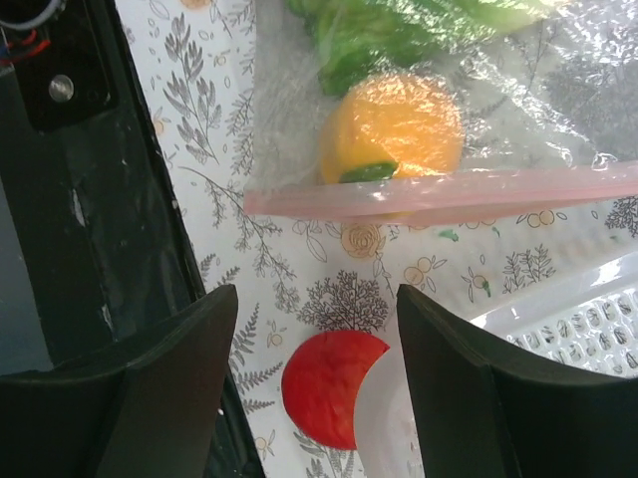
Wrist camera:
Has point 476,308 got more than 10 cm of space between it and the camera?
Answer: Yes.
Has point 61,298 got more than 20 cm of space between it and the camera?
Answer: Yes.
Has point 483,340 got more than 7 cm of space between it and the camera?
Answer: Yes.
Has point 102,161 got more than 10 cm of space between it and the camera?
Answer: Yes.
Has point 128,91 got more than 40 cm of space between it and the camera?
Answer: No.
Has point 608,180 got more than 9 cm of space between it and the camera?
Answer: Yes.
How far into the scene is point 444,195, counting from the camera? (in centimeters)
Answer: The photo places point 444,195 at a depth of 17.1 cm.
